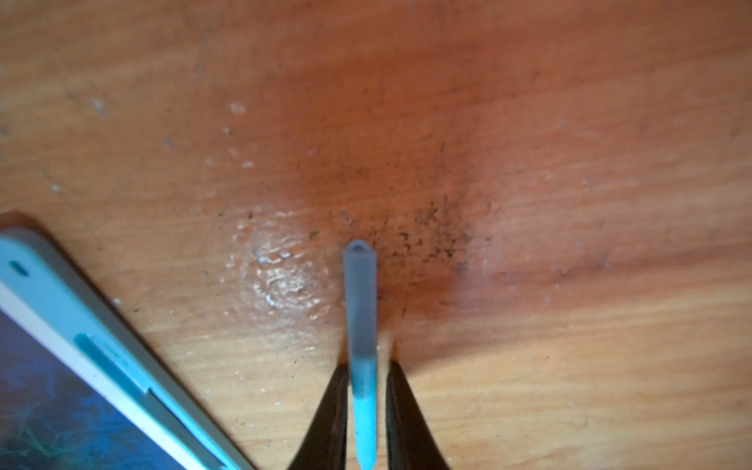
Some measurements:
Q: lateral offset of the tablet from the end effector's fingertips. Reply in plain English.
Something like 10.4 centimetres left.

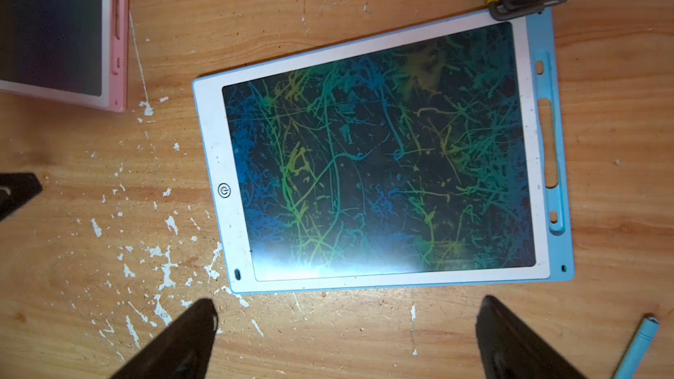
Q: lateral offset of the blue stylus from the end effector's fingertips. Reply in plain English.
Something like 20.5 centimetres right.

